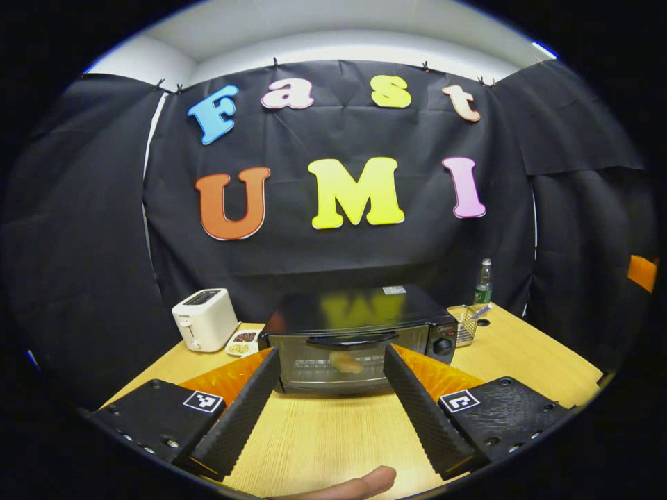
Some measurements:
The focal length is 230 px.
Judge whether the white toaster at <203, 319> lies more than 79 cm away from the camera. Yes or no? no
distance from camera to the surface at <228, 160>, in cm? roughly 68.3 cm
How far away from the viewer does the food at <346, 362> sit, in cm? roughly 31.2 cm
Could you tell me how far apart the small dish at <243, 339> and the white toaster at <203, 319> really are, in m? roughly 0.134 m
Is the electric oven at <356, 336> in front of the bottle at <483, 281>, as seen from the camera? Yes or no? yes
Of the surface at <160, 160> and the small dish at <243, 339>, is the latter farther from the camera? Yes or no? no
